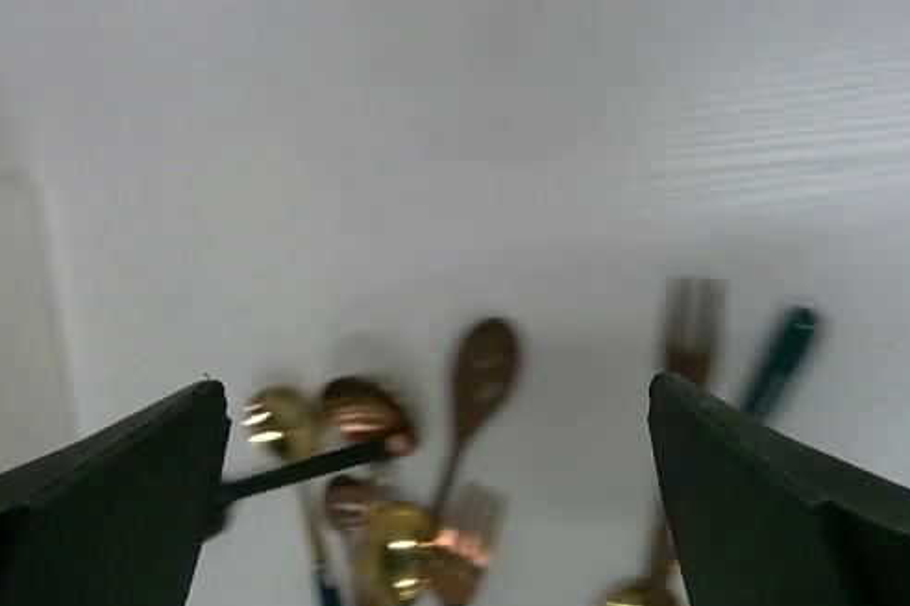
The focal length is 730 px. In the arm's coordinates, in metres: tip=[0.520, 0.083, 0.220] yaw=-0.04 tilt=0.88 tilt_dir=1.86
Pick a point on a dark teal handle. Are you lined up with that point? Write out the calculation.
Dark teal handle: at (794, 339)
Spot straight below the gripper: (608, 316)
Gap right in the image: about 0.075 m
Gap up in the image: about -0.008 m
Image right, in the arm's axes = (cos(yaw), sin(yaw)) = (cos(-0.04), sin(-0.04)) = (0.999, -0.040)
Image up, in the arm's axes = (-sin(yaw), cos(yaw)) = (0.040, 0.999)
Move = gap right * image right + gap up * image up = 0.075 * (0.999, -0.040) + (-0.008) * (0.040, 0.999) = (0.075, -0.011) m
New position = tip + move = (0.520, 0.083) + (0.075, -0.011) = (0.595, 0.072) m
Distance to move = sqrt(0.075^2 + (-0.011)^2) = 0.076 m
Lined up (within 0.02 m)? 0.076 >= 0.02, so no
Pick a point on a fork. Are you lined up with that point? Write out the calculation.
Fork: at (465, 544)
Spot straight below the gripper: (608, 316)
Gap right in the image: about -0.071 m
Gap up in the image: about -0.114 m
Image right, in the arm's axes = (cos(yaw), sin(yaw)) = (cos(-0.04), sin(-0.04)) = (0.999, -0.040)
Image up, in the arm's axes = (-sin(yaw), cos(yaw)) = (0.040, 0.999)
Move = gap right * image right + gap up * image up = -0.071 * (0.999, -0.040) + (-0.114) * (0.040, 0.999) = (-0.075, -0.111) m
New position = tip + move = (0.520, 0.083) + (-0.075, -0.111) = (0.445, -0.028) m
Distance to move = sqrt((-0.075)^2 + (-0.111)^2) = 0.134 m
Lined up (within 0.02 m)? 0.134 >= 0.02, so no
